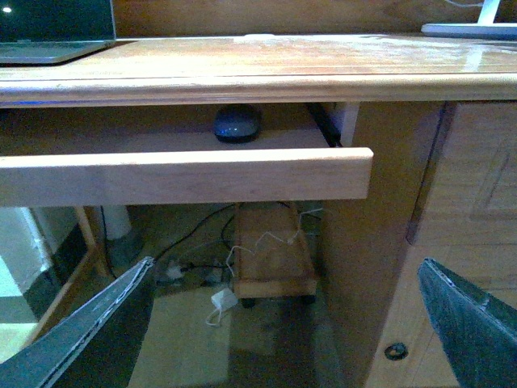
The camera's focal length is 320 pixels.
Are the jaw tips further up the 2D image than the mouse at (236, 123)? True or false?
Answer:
False.
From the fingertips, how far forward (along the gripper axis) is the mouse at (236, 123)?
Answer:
About 248 mm.
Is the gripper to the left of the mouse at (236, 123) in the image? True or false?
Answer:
False.
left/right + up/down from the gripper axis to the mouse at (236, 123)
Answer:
Left 32 mm, down 29 mm.
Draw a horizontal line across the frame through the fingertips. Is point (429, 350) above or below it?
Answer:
Below.
